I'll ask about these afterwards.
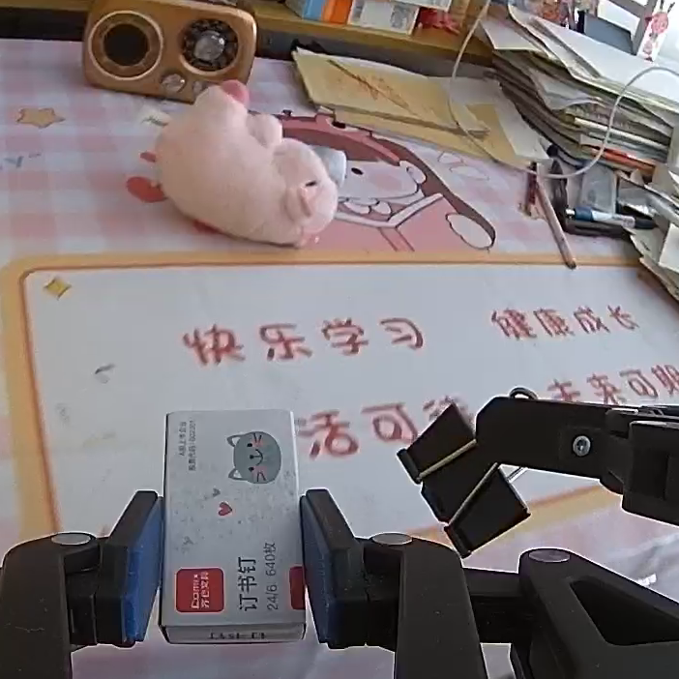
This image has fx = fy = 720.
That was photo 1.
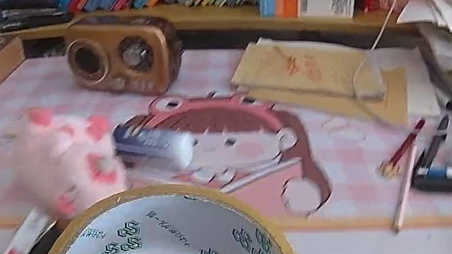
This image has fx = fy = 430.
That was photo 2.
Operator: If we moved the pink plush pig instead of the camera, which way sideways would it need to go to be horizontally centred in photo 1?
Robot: Right
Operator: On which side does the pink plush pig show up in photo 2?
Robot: Left
